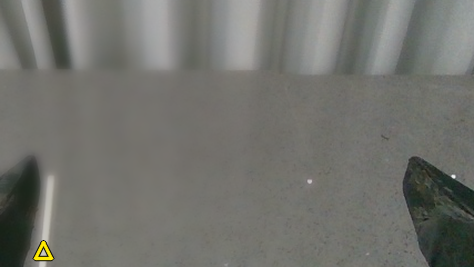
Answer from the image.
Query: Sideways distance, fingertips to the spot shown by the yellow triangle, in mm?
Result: left by 134 millimeters
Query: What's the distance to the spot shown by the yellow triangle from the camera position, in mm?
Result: ~413 millimeters
